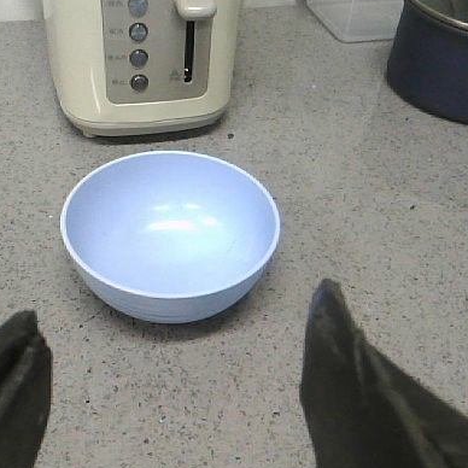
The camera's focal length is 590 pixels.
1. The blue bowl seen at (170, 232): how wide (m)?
0.126 meters
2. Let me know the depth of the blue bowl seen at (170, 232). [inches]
16.2 inches
